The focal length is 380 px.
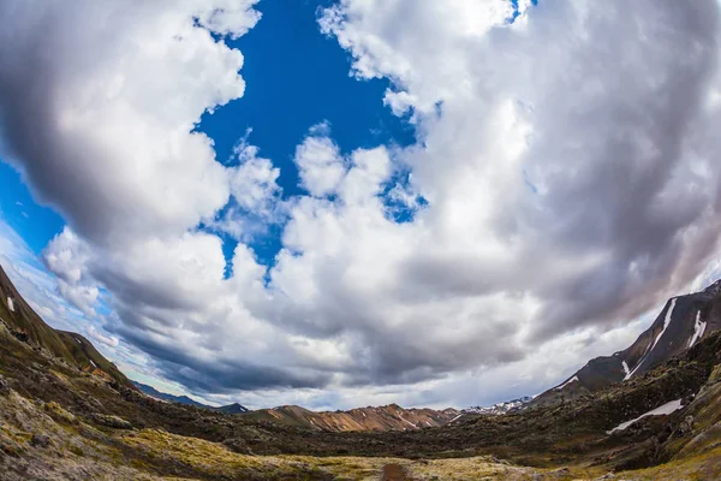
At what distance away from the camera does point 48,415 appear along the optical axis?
186 ft

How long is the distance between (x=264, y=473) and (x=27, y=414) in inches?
1736

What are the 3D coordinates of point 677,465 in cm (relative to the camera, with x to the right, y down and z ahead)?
(3514, 2501, 4238)

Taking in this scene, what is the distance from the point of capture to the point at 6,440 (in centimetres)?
3888

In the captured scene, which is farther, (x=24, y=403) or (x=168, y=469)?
(x=168, y=469)

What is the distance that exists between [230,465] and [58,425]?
3177 cm

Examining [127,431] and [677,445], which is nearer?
[677,445]

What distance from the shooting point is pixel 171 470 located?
6241 centimetres

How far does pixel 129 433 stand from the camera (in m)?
75.3

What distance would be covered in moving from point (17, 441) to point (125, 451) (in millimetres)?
24212

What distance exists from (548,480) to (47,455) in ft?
233

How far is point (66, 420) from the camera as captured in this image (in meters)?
61.1

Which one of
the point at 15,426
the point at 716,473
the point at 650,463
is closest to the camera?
the point at 716,473

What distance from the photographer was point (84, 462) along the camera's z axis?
46.9m

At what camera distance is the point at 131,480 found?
4956 centimetres

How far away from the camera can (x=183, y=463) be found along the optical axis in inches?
2662

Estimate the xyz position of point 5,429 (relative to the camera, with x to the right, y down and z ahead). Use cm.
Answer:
(-3880, 2068, 4172)

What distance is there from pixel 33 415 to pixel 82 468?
1373 cm

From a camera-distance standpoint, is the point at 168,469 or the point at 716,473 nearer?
the point at 716,473

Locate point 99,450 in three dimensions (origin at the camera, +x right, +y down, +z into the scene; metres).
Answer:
(-37.91, 30.41, 55.38)

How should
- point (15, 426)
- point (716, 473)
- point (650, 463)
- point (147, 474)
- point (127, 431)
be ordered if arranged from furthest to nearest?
point (127, 431)
point (650, 463)
point (147, 474)
point (15, 426)
point (716, 473)

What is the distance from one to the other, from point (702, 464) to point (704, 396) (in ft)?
169

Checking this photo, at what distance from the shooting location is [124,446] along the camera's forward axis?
63.1 metres
